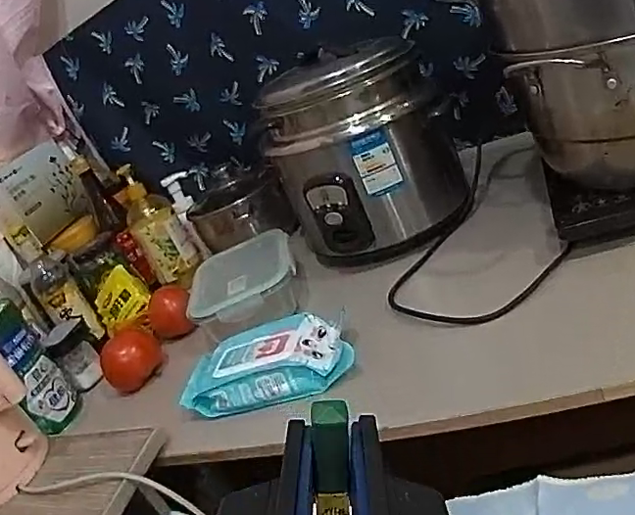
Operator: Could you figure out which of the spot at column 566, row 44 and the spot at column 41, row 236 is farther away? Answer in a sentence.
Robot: Of the spot at column 566, row 44 and the spot at column 41, row 236, the more remote from the camera is the spot at column 41, row 236.
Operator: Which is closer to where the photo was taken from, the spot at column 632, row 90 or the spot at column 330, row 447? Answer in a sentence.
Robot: Comparing the spot at column 632, row 90 and the spot at column 330, row 447, the smaller distance from the camera belongs to the spot at column 330, row 447.
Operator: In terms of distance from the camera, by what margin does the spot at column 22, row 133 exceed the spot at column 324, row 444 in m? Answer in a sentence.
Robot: The spot at column 22, row 133 is more remote from the camera than the spot at column 324, row 444 by 0.944 m.
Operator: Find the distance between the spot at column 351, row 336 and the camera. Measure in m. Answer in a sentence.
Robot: The camera is separated from the spot at column 351, row 336 by 0.667 m.
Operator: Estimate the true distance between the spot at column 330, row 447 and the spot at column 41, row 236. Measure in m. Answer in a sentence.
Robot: Measured point to point, the spot at column 330, row 447 and the spot at column 41, row 236 are 1.030 m apart.
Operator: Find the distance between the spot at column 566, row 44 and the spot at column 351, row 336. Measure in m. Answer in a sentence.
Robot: Between the spot at column 566, row 44 and the spot at column 351, row 336, the distance is 0.384 m.
